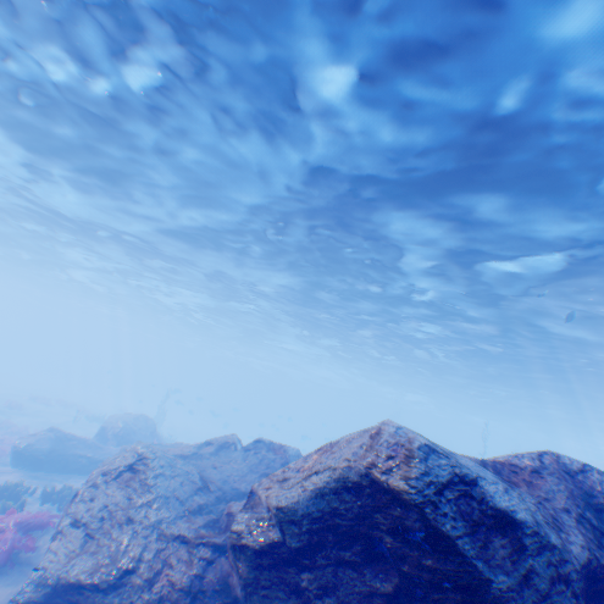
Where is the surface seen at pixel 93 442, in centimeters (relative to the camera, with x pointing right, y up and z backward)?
(-1024, -697, -1952)

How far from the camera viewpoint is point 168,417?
5743cm

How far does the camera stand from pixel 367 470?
441 centimetres

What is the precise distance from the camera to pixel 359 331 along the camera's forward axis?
1198 inches

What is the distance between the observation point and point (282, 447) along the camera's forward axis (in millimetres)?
12145

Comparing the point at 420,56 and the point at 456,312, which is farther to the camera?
the point at 456,312

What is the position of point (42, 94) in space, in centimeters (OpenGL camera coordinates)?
(-848, 677, -1367)

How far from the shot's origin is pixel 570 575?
376 cm

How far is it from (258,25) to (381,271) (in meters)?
11.9

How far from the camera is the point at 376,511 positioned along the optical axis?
176 inches

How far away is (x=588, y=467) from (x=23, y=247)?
4321 centimetres

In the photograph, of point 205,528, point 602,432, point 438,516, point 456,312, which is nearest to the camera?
point 438,516

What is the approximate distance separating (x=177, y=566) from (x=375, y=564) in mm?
3651

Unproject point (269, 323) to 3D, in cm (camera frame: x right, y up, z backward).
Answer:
(-305, -219, -3760)

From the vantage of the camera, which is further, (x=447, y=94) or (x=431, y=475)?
(x=447, y=94)

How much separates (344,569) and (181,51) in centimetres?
1145

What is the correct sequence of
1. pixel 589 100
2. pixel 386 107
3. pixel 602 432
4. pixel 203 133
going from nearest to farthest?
pixel 589 100, pixel 386 107, pixel 203 133, pixel 602 432

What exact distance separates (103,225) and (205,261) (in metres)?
6.25

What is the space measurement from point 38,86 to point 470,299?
18.7 metres

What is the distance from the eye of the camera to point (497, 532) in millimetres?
3780

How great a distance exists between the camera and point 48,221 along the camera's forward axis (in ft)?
88.5

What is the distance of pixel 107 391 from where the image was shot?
7717 cm

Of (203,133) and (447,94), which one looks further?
(203,133)
